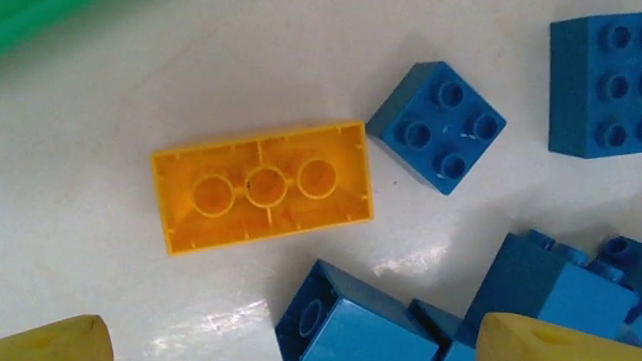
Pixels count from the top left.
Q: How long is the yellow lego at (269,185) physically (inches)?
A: about 2.5 inches
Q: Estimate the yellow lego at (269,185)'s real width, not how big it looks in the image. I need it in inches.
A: about 1.2 inches
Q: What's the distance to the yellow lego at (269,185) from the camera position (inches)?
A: about 5.8 inches
